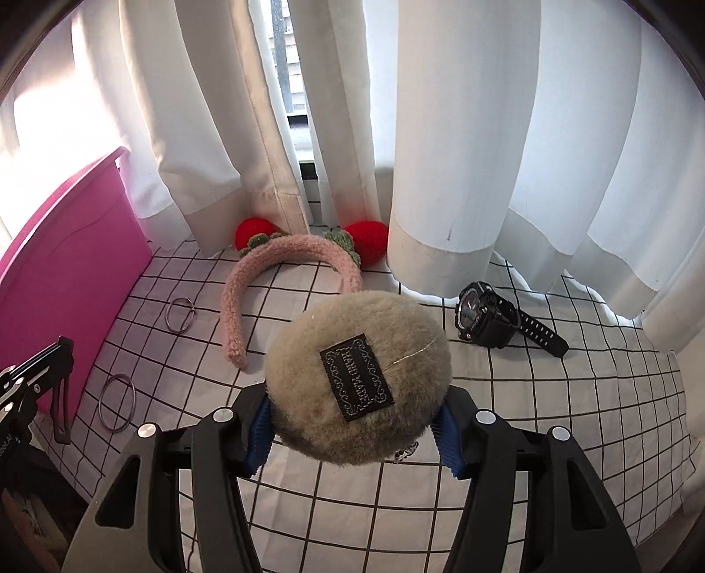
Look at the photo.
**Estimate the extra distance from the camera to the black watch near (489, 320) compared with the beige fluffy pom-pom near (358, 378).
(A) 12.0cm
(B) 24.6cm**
A

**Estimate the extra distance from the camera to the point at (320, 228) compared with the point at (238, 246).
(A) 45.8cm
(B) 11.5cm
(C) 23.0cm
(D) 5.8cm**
D

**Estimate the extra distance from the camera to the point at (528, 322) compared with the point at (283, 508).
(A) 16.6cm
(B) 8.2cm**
B

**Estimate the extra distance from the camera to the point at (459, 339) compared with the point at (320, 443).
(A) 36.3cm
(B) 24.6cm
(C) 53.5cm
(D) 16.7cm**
D

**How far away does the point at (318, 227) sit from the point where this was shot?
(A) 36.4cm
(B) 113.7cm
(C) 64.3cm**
A

